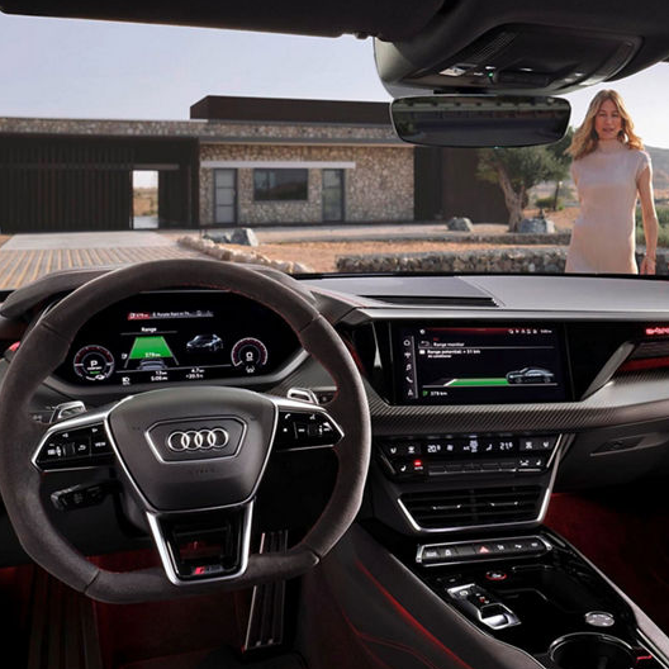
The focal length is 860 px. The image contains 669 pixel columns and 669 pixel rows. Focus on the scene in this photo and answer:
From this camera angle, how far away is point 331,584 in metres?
2.27

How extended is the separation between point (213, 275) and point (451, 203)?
2.65 m

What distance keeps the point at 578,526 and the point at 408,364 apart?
1111 mm

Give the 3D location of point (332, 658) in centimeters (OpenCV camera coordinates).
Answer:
(-1, 88, 228)

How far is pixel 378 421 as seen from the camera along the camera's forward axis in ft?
6.63

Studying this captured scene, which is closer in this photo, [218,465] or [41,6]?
[218,465]

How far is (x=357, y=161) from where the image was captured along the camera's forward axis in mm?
4430

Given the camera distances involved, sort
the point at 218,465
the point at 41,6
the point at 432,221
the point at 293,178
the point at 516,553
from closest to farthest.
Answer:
the point at 218,465
the point at 41,6
the point at 516,553
the point at 432,221
the point at 293,178

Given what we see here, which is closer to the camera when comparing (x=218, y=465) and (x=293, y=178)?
(x=218, y=465)

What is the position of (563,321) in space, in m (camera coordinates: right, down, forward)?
(0.58, -0.03, 2.20)

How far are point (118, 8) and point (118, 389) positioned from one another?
773 mm

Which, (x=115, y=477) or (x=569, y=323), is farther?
(x=569, y=323)

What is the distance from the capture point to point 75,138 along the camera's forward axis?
16.0 ft

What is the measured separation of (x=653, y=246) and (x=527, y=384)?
1.11 meters

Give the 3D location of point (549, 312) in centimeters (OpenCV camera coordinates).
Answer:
(55, -6, 221)

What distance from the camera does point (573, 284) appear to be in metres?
2.71

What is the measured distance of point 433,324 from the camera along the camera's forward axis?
2.11 meters

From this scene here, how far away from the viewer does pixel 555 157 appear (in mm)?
3076

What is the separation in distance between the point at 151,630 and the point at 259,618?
34 centimetres

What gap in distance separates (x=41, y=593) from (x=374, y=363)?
4.20 feet

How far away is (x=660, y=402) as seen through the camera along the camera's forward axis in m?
2.29

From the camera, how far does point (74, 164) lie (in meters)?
3.65

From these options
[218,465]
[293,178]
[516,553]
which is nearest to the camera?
[218,465]
